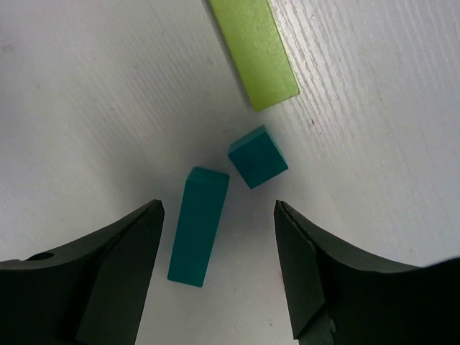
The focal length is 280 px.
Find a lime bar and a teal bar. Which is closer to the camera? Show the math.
Lime bar: at (246, 21), depth ≈ 13.1 cm
Teal bar: at (206, 186), depth ≈ 16.4 cm
Comparison: 13.1 < 16.4
Closer to the camera: lime bar
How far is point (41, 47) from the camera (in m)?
0.16
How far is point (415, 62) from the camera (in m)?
0.15
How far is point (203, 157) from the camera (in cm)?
18.2
